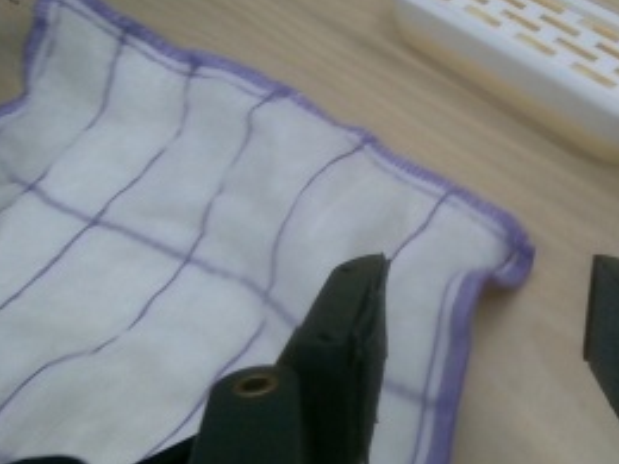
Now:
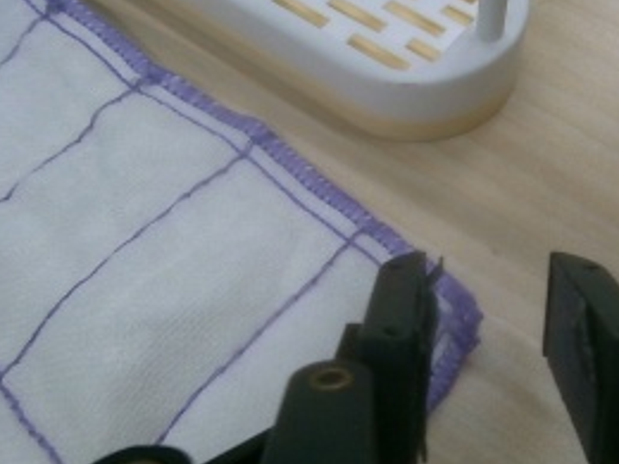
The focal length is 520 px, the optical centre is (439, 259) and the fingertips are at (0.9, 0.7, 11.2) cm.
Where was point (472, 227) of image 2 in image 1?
out of view
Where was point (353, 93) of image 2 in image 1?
[601, 130]
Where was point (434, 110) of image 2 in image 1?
out of view
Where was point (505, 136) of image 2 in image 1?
out of view
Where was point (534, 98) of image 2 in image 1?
out of view
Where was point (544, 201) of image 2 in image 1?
out of view
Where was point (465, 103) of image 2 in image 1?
out of view
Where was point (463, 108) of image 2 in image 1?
out of view
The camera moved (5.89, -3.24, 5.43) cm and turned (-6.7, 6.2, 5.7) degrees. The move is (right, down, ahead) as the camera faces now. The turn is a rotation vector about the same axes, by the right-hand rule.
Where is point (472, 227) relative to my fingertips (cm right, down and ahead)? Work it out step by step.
In image 1: out of view, so can't triangulate
Depth ≈ 14.6 cm
Right of the camera = (x − centre x) × depth ÷ focal length = (472 − 439) × 14.6 ÷ 520 = 0.9 cm
Down from the camera = (y − centre y) × depth ÷ focal length = (227 − 259) × 14.6 ÷ 520 = -0.9 cm
Offset = (right, down, depth) − fingertips = (0.9, -0.9, 14.6) − (0.9, 0.7, 11.2) = (0.0, -1.6, 3.4) cm
Would the fingertips close on that exact spot? no
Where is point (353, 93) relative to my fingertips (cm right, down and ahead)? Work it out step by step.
In image 1: (601, 130)
Lens distortion: small
Without the rotation = (601, 130) rotated by (6.7, -6.2, -5.7) degrees = (529, 55)
Shift in x = 529 − 353 = 176 px
Pixels from centre = 529 − 439 = 90 px
Depth = (focal length × move right − pixels from centre × move ahead) ÷ shift = (520 × 5.89 − 90 × 5.43) ÷ 176 = (3062.8 − 488.7) ÷ 176 = 2574.1 ÷ 176 = 14.6 cm
Right of the camera = (x − centre x) × depth ÷ focal length = (353 − 439) × 14.6 ÷ 520 = -2.4 cm
Down from the camera = (y − centre y) × depth ÷ focal length = (93 − 259) × 14.6 ÷ 520 = -4.7 cm
Offset = (right, down, depth) − fingertips = (-2.4, -4.7, 14.6) − (0.9, 0.7, 11.2) = (-3.3, -5.4, 3.4) cm
Would the fingertips close on that exact spot? no
